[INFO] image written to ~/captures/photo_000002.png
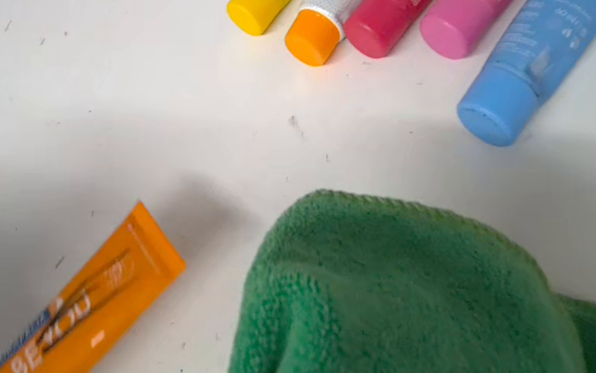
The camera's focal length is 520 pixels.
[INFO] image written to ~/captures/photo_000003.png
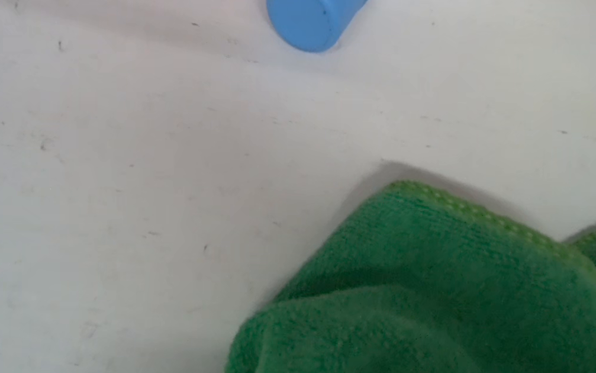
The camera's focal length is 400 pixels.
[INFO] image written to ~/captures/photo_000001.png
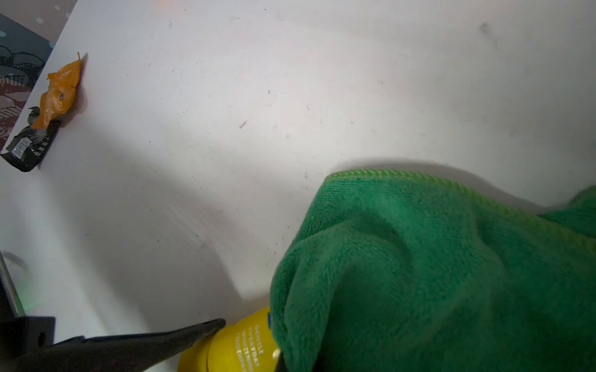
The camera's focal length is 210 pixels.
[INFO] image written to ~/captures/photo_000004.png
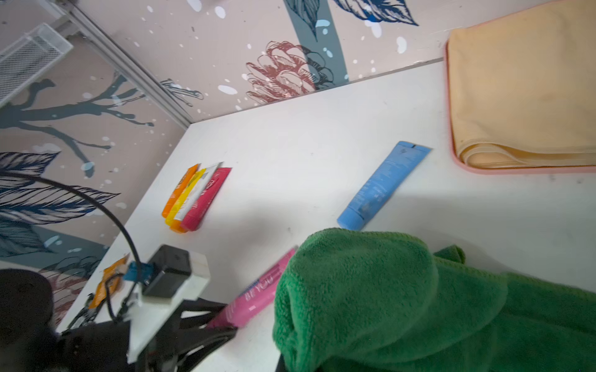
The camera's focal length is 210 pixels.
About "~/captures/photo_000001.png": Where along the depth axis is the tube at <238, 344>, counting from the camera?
10.3 cm.
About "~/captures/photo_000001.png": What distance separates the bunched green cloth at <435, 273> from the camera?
8.3 cm.
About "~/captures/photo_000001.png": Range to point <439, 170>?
10.7 cm.
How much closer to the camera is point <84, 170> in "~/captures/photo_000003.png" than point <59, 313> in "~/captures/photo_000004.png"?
43.4 cm.
